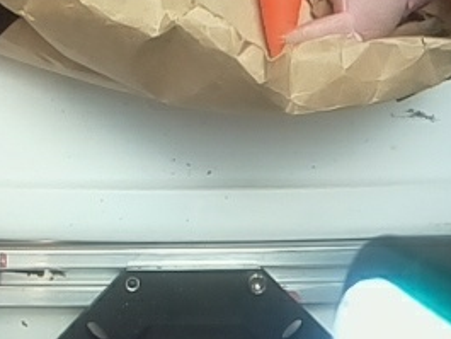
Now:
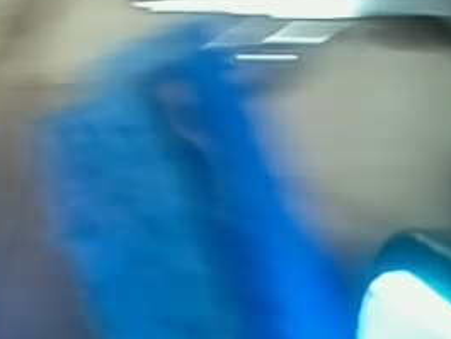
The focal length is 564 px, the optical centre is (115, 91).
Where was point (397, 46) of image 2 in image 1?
out of view
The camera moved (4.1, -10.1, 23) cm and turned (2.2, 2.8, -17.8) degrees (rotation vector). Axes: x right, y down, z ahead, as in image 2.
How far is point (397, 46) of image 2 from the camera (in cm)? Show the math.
Same point in image 1: out of view, so can't triangulate
Estimated depth ≈ 9.0 cm
